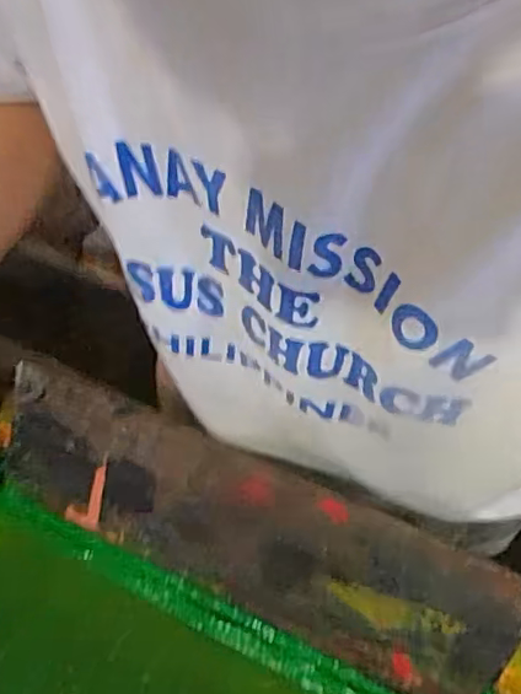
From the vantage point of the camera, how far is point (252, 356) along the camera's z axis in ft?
1.279

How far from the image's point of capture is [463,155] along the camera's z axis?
0.204m

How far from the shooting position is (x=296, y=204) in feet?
0.846

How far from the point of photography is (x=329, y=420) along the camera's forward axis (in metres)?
0.391

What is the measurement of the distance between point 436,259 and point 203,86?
10.1 centimetres

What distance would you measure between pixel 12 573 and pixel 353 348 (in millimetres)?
354

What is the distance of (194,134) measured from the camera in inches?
10.39

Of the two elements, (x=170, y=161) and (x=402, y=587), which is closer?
(x=170, y=161)

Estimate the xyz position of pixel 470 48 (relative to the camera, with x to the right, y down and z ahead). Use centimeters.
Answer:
(5.4, -7.7, 18.1)

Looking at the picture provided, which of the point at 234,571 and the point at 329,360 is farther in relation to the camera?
the point at 234,571

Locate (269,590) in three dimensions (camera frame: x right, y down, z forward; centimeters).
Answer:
(0.6, 16.7, 47.5)

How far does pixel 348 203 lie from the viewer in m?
0.244

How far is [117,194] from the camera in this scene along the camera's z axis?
31.3 centimetres

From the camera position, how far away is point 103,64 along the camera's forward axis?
0.259m

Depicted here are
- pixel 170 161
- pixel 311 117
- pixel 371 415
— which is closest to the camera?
pixel 311 117

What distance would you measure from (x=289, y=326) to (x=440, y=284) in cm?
9.5

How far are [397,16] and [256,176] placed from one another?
0.091 meters

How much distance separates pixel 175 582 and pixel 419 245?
1.201ft

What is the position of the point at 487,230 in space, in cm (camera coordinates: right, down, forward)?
(7.1, -3.7, 22.0)

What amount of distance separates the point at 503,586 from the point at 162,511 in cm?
22.9

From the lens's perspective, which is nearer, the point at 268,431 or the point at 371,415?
the point at 371,415

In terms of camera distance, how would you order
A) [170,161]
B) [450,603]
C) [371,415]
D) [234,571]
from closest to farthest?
[170,161]
[371,415]
[450,603]
[234,571]

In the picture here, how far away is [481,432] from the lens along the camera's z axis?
1.108ft
